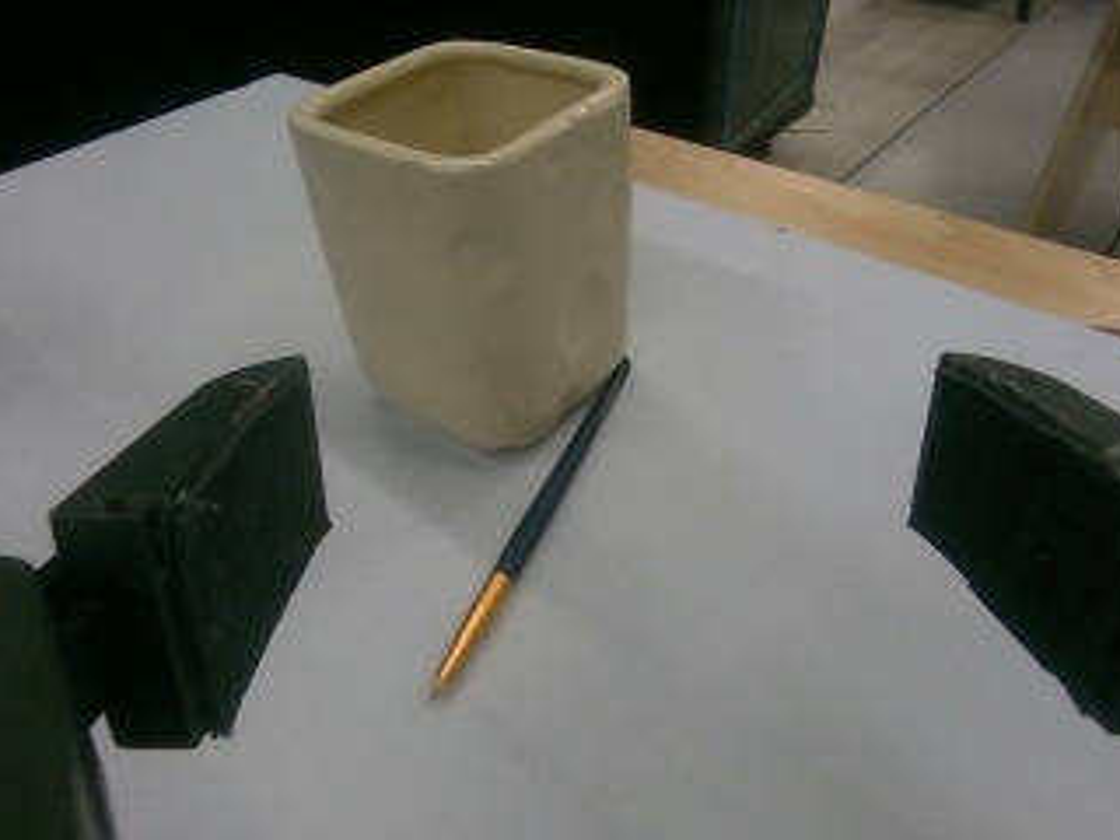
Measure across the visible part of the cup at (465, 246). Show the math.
Real size ≈ 9.5 cm
Endpoints: (323, 246), (628, 246)
Size in pixels = 628 − 323 = 305 px
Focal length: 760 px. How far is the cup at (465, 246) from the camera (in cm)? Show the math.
Distance = focal length × real size ÷ size in pixels = 760 × 9.5 ÷ 305 = 23.7 cm
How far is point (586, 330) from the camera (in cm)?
25.1
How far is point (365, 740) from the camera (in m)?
0.194
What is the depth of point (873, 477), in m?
0.252
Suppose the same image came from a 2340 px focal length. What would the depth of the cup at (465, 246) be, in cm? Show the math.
Distance = focal length × real size ÷ size in pixels = 2340 × 9.5 ÷ 305 = 72.9 cm
